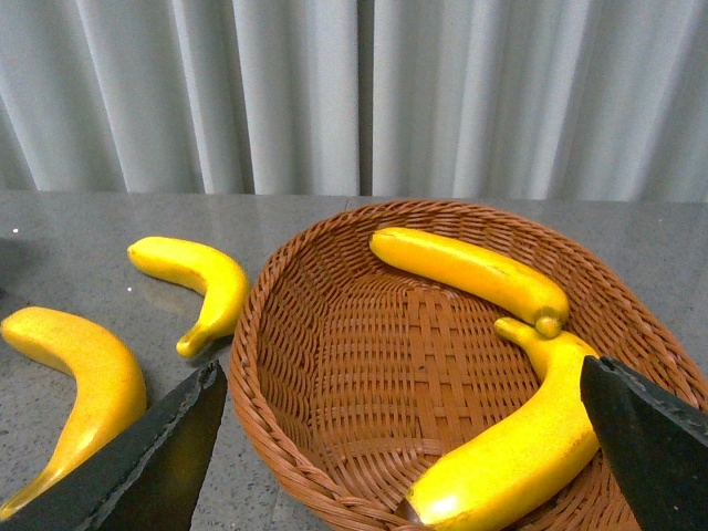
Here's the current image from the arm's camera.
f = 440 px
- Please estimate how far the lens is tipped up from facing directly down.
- about 61°
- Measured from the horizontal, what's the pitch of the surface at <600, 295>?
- about 70°
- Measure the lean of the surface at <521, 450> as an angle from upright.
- about 85°
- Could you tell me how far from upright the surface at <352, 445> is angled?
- about 88°
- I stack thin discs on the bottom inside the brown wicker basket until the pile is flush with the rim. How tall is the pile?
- about 5.9 centimeters
